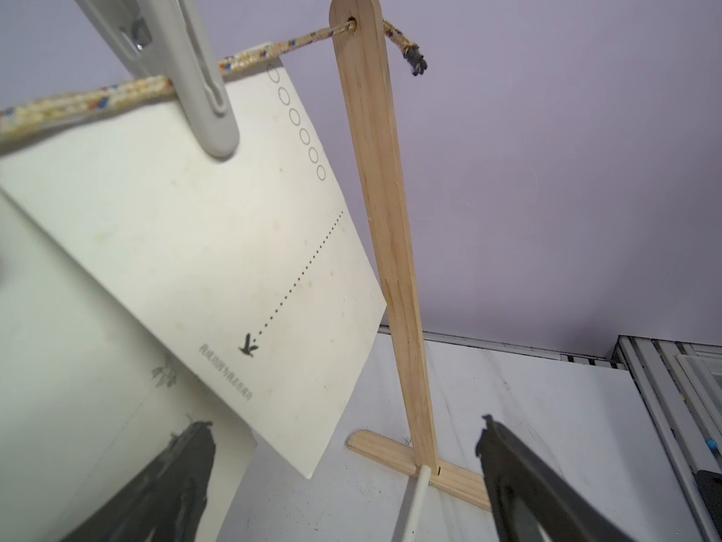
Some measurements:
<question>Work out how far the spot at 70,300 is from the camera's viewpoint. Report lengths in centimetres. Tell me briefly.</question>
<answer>7.6 centimetres.</answer>
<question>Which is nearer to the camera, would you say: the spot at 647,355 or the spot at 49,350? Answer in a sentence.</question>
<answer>It's the spot at 49,350.</answer>
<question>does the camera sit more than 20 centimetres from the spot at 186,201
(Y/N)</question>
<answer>N</answer>
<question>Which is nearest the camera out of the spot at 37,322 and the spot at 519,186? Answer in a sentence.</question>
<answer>The nearer one is the spot at 37,322.</answer>
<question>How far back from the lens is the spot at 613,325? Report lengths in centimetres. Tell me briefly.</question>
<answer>Maybe 53.3 centimetres.</answer>
